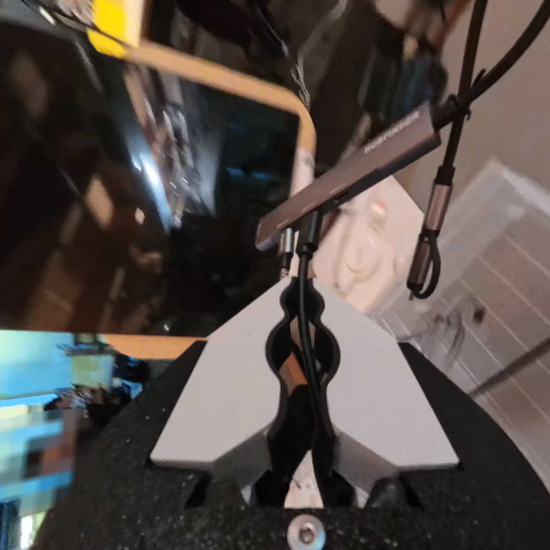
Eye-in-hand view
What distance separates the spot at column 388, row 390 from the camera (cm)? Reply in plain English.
The spot at column 388, row 390 sits 7.4cm from the camera.

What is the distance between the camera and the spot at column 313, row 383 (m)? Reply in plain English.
Looking through the camera, the spot at column 313, row 383 is about 0.110m away.

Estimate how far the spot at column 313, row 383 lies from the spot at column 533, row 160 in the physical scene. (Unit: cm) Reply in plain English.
The spot at column 313, row 383 lies at a distance from the spot at column 533, row 160 of about 39.1cm.

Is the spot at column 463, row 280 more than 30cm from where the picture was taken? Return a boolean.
True

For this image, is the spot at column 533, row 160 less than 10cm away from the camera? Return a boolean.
False

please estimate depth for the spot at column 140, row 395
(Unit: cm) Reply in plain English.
The depth of the spot at column 140, row 395 is 7.8cm.

